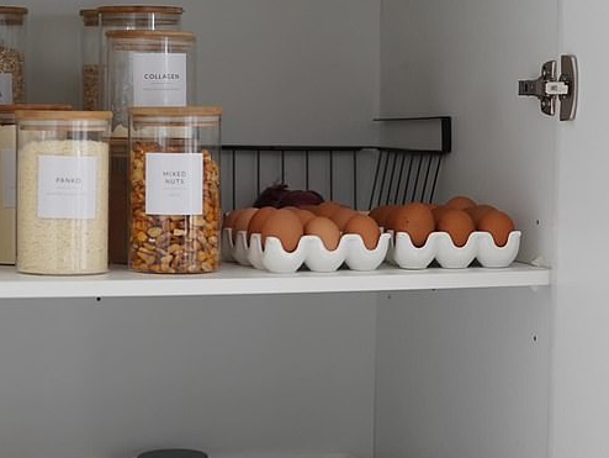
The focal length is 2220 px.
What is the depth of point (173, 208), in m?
2.283
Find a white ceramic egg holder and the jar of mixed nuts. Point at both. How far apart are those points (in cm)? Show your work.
White ceramic egg holder: pixel (303, 253), depth ≈ 232.4 cm
Jar of mixed nuts: pixel (175, 190), depth ≈ 227.8 cm
Difference across the image ≈ 14.6 cm
Depth difference = 232.4 - 227.8 = 4.6 cm
Distance = √(difference across the image² + depth difference²) = √(14.6² + 4.6²) = 15.3 cm
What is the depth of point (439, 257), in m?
2.382
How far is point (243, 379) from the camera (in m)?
2.814
